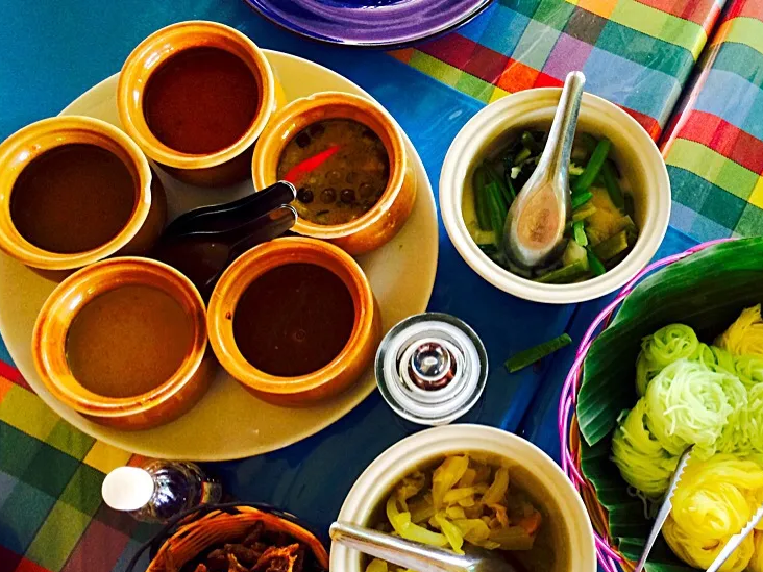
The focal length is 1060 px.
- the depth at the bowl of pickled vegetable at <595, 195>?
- 694mm
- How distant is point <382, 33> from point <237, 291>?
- 214mm
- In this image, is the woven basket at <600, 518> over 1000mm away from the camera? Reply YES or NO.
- NO
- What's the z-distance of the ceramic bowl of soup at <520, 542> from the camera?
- 633mm
